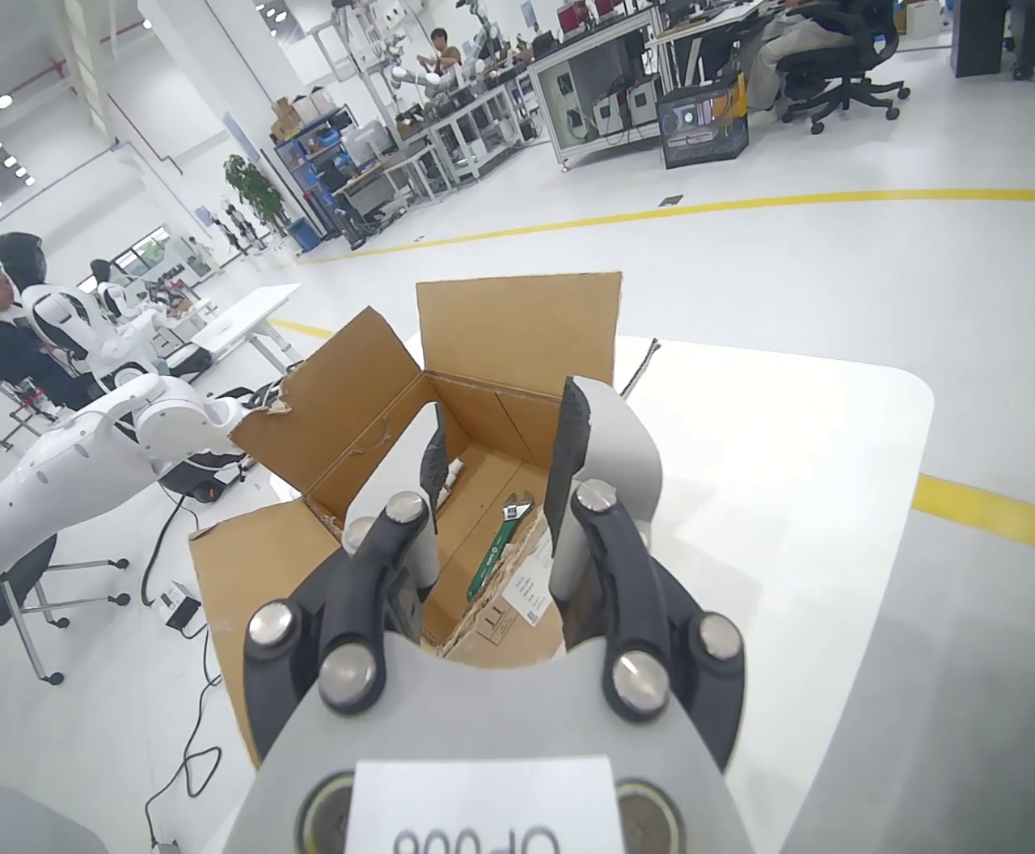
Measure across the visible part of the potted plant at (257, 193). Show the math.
Physical span ≈ 108.7 cm
Edges: (227, 160), (286, 224)
Span in pixels = √((286 − 227)² + (224 − 160)²) = 87 px
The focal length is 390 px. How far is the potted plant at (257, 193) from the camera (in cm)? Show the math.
Distance from the camera = focal length × physical span / span in pixels = 390 × 108.7 / 87 = 487.3 cm
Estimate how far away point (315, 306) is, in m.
3.744
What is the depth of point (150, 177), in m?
4.998
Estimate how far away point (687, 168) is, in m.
2.468
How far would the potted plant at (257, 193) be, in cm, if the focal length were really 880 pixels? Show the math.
Distance from the camera = focal length × physical span / span in pixels = 880 × 108.7 / 87 = 1099.5 cm
